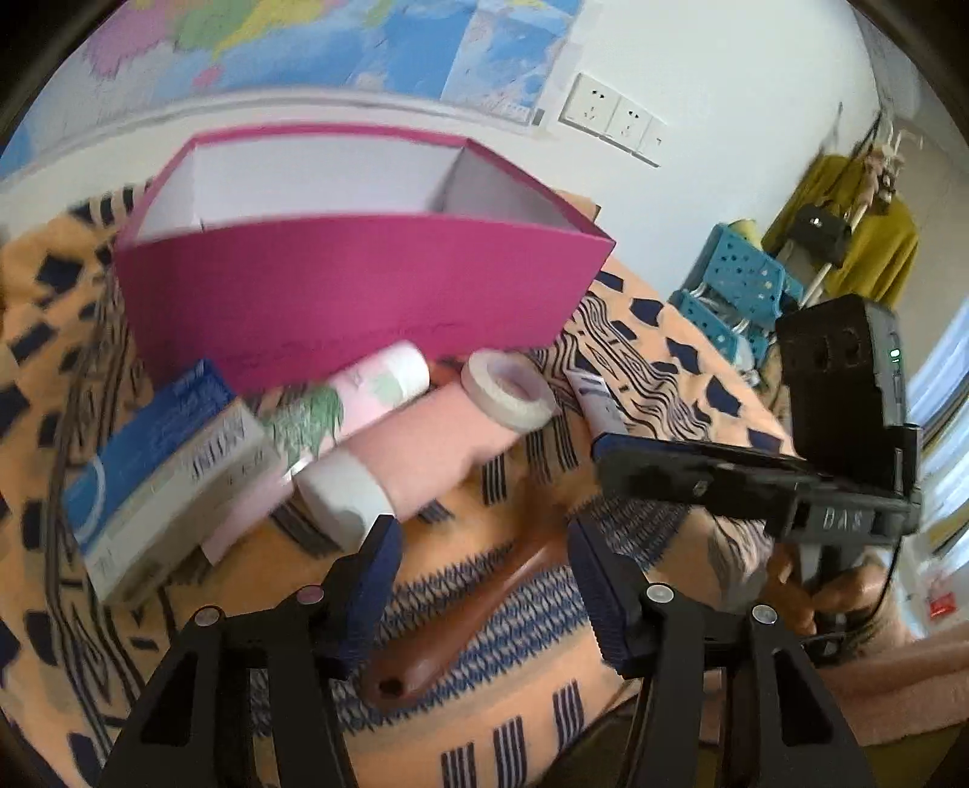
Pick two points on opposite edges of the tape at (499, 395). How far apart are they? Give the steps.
True span ~ 5.9 cm
Edge pixels: (473, 353), (544, 424)
Span in the image = sqrt((544 - 473)**2 + (424 - 353)**2) = 100 px
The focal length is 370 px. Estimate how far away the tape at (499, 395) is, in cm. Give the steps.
Depth = focal length * true span / span in the image = 370 * 5.9 / 100 = 21.8 cm
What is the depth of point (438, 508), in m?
0.181
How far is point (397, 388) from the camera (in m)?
0.187
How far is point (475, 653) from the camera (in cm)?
14.0
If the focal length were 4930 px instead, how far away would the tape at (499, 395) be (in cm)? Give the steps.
Depth = focal length * true span / span in the image = 4930 * 5.9 / 100 = 290.9 cm
